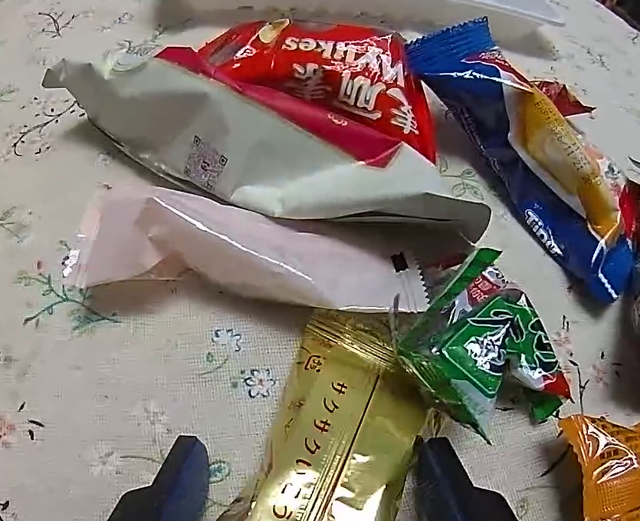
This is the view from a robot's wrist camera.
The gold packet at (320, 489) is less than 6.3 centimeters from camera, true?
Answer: no
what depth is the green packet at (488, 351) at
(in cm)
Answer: around 11.3 centimeters
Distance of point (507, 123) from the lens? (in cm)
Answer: around 18.1 centimeters
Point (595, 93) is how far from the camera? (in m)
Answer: around 0.265 meters
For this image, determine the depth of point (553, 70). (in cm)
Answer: around 27.0 centimeters
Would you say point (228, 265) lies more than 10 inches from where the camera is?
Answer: no
